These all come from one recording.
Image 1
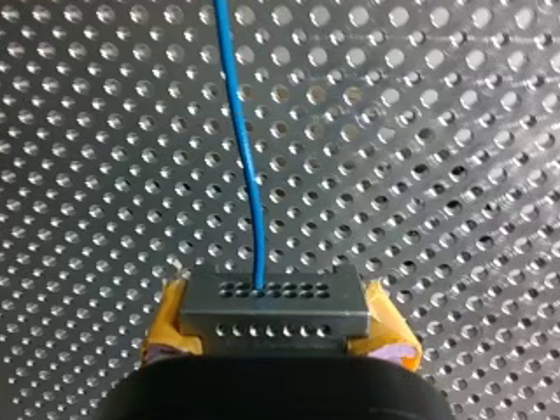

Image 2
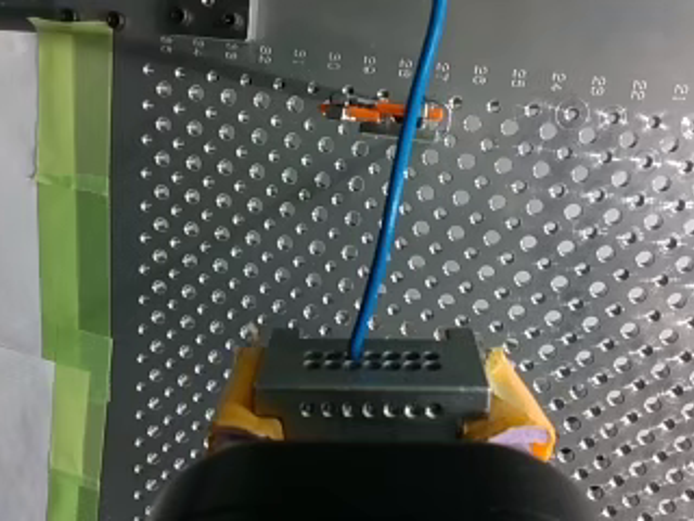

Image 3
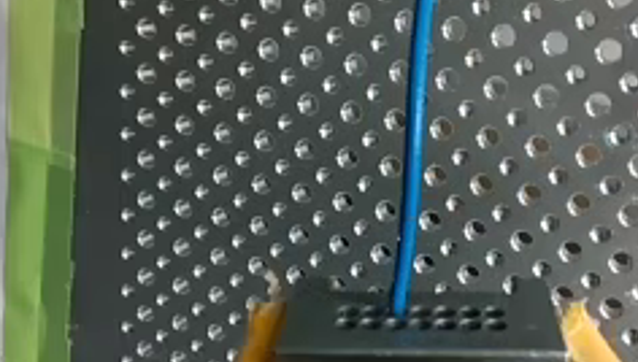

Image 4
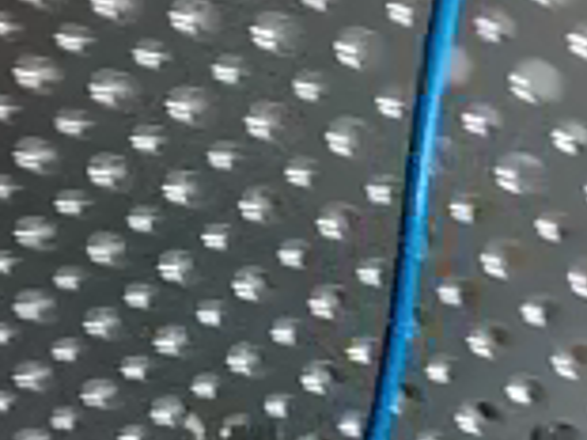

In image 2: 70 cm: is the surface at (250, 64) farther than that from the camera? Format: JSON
{"value": false}

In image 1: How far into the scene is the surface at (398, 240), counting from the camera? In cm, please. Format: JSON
{"value_cm": 31.5}

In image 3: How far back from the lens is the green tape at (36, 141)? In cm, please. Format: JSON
{"value_cm": 42.0}

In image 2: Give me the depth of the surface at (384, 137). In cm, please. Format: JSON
{"value_cm": 36.5}

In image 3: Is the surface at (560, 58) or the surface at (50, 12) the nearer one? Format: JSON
{"value": "surface at (560, 58)"}

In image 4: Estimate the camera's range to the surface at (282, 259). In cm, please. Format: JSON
{"value_cm": 27.9}

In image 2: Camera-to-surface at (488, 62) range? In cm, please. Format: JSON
{"value_cm": 34.5}

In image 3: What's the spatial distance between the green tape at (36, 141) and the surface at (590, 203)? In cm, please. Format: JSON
{"value_cm": 26.9}

